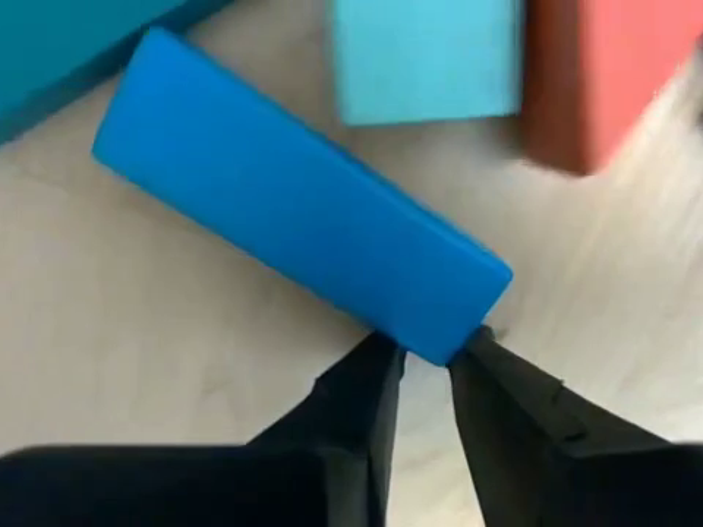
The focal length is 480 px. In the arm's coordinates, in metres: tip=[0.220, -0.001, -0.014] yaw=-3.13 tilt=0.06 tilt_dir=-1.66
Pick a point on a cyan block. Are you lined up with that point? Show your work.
Cyan block: at (9, 57)
Going straight down, the gripper lands at: (423, 346)
Error right in the image ≈ -0.068 m
Error up in the image ≈ 0.059 m
Image right, in the arm's axes = (cos(yaw), sin(yaw)) = (cos(-3.13), sin(-3.13)) = (-1.000, -0.012)
Image up, in the arm's axes = (-sin(yaw), cos(yaw)) = (0.012, -1.000)
Move = error right × image right + error up × image up = -0.068 × (-1.000, -0.012) + 0.059 × (0.012, -1.000) = (0.069, -0.058) m
Goal = tip + move = (0.220, -0.001) + (0.069, -0.058) = (0.289, -0.059) m
Length of the move = √(0.069² + (-0.058)²) = 0.090 m
Lined up (within 0.02 m)? 0.090 ≥ 0.02, so no
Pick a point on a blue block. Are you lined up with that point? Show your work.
Blue block: at (210, 147)
Going straight down, the gripper lands at: (423, 346)
Error right in the image ≈ -0.038 m
Error up in the image ≈ 0.045 m
Image right, in the arm's axes = (cos(yaw), sin(yaw)) = (cos(-3.13), sin(-3.13)) = (-1.000, -0.012)
Image up, in the arm's axes = (-sin(yaw), cos(yaw)) = (0.012, -1.000)
Move = error right × image right + error up × image up = -0.038 × (-1.000, -0.012) + 0.045 × (0.012, -1.000) = (0.039, -0.045) m
Goal = tip + move = (0.220, -0.001) + (0.039, -0.045) = (0.259, -0.046) m
Length of the move = √(0.039² + (-0.045)²) = 0.060 m
Lined up (within 0.02 m)? 0.060 ≥ 0.02, so no
